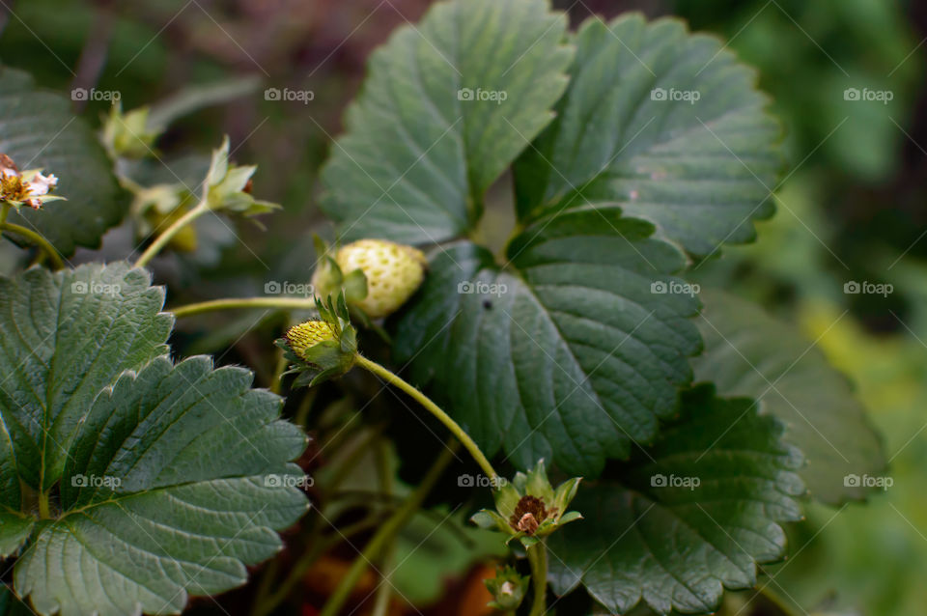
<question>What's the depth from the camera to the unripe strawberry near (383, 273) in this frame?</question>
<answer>200 millimetres</answer>
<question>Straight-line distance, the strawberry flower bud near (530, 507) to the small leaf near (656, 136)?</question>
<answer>86 millimetres</answer>
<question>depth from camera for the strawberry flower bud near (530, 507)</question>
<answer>172 millimetres</answer>
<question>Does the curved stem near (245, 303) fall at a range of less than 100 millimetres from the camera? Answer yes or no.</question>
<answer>No</answer>
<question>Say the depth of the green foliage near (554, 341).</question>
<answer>199 millimetres</answer>
